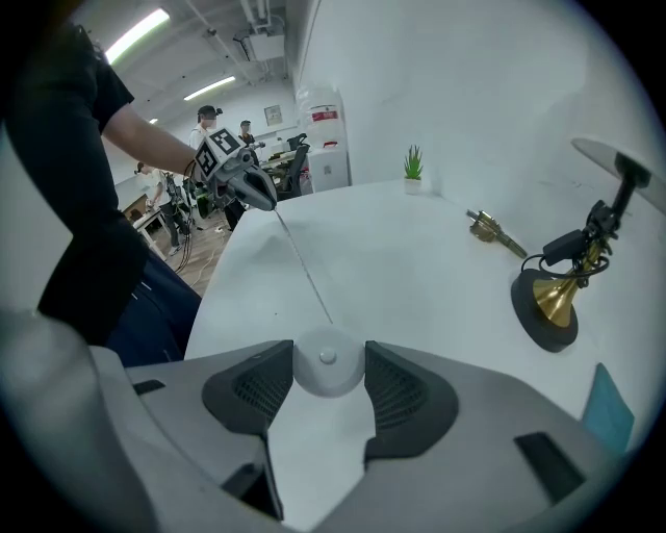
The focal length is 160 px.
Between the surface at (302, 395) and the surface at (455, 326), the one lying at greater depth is the surface at (455, 326).
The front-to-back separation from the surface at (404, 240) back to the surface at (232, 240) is 8.8 cm.
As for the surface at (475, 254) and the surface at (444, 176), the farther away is the surface at (444, 176).
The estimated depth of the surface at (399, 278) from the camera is 21.1 cm.
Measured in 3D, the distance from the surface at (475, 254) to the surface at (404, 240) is 13.3 cm.
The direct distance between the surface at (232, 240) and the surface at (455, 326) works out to 46.3 cm.
